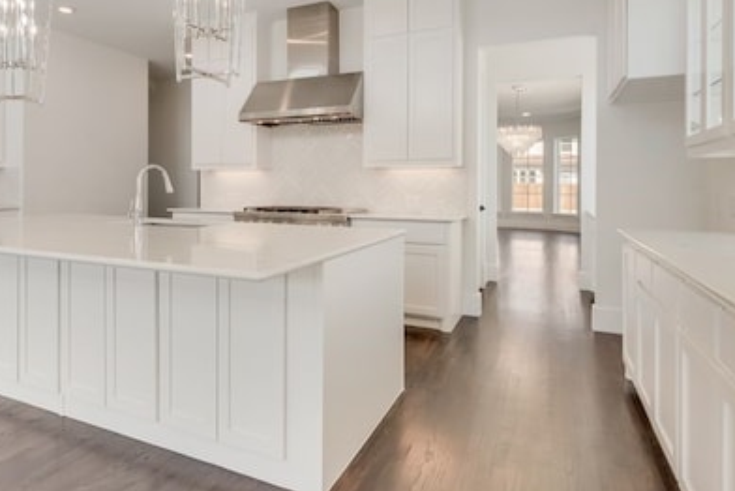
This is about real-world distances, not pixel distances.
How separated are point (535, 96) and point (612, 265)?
213 inches

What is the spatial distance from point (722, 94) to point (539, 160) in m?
9.99

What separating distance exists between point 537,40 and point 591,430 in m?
3.05

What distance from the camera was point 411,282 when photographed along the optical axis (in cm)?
403

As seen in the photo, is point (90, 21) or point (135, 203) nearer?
point (135, 203)

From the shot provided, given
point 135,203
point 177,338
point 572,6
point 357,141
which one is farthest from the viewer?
point 357,141

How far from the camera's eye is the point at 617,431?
2.54 m

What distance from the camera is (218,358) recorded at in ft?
6.47

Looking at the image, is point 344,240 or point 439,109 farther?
point 439,109

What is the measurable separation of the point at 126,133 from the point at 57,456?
4935 mm

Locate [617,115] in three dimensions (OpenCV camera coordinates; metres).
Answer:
(1.91, -1.04, 3.85)

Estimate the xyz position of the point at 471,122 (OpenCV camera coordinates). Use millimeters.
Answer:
(902, -1123, 4295)

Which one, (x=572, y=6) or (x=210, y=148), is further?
(x=210, y=148)

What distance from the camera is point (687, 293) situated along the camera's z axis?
1755mm

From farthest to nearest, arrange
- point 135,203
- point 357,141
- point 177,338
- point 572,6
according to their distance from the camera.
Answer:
point 357,141 > point 572,6 > point 135,203 > point 177,338

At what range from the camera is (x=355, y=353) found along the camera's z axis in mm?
2131

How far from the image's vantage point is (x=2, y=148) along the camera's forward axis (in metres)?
4.72

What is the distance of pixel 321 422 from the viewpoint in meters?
1.85

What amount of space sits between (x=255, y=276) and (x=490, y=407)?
6.16ft

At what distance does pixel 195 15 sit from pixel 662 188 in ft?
11.6

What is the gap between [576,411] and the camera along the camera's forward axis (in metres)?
2.73

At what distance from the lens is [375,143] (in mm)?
4343

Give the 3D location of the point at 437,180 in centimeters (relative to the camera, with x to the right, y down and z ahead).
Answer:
(62, -63, 448)
